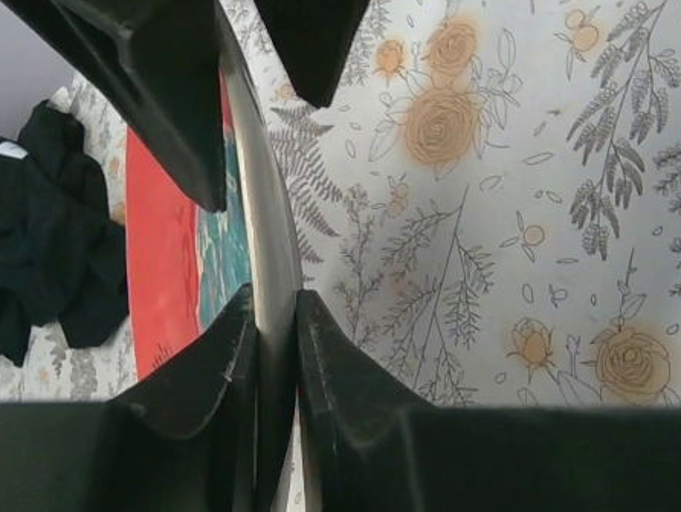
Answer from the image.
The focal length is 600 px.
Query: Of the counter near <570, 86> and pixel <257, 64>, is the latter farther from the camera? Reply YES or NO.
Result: YES
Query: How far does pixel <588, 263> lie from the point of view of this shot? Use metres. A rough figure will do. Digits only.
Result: 0.26
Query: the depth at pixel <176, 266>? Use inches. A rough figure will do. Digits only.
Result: 10
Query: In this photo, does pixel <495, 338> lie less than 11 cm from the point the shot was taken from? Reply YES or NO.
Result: NO
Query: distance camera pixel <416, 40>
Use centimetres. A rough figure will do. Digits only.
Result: 32
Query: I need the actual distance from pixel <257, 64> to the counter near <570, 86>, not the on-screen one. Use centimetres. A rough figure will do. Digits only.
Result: 22
